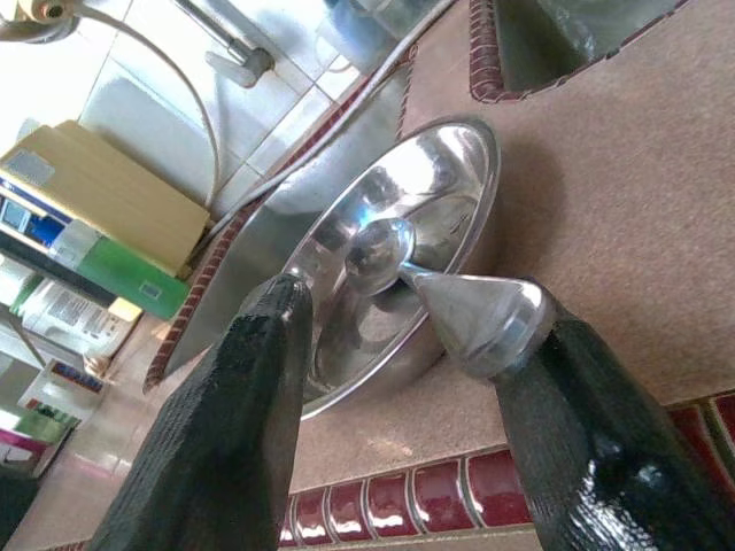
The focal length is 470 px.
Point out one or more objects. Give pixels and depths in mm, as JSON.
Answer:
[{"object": "steel spoon", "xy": [386, 247], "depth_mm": 206}]

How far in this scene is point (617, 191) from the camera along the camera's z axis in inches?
5.28

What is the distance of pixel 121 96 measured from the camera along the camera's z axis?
70.2 cm

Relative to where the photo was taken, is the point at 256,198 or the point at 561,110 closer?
the point at 561,110

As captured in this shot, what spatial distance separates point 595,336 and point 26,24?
722 mm

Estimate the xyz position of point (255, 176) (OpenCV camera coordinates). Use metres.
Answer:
(-0.184, -0.154, 0.762)

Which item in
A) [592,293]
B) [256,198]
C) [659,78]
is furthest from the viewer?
[256,198]

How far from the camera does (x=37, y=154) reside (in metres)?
0.64

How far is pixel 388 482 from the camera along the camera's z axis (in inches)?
5.48

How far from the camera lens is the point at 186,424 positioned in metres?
0.06

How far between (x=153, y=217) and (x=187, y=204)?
0.07 meters

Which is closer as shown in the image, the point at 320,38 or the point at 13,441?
the point at 320,38

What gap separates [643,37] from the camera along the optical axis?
0.17 m

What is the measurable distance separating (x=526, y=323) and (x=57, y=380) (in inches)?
30.41

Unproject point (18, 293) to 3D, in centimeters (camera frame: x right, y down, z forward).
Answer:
(-62.4, 4.2, 82.5)

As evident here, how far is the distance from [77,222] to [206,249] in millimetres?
197

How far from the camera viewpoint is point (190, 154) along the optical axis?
75.3 cm

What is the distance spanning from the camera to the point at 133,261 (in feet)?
2.03
